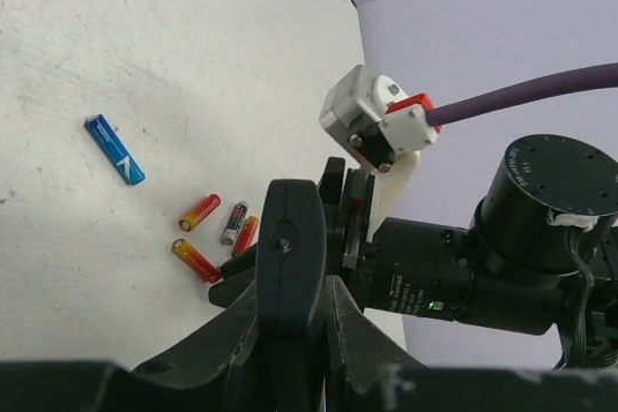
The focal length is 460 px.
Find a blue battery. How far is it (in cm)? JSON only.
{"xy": [97, 126], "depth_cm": 24.7}
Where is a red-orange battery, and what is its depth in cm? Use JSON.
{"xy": [195, 216], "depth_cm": 31.0}
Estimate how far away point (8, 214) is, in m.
0.20
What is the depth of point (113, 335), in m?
0.24
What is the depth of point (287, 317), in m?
0.08
